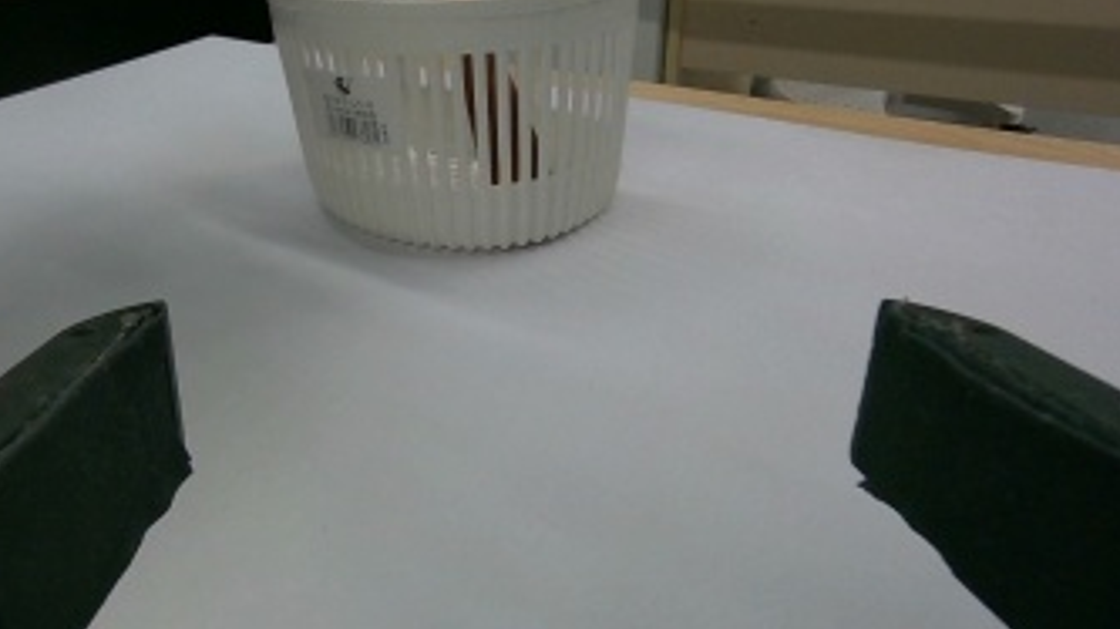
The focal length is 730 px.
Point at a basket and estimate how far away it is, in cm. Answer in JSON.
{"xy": [455, 89], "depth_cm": 26.2}
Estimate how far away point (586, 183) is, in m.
0.300
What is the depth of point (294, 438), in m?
0.216
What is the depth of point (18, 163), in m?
0.429
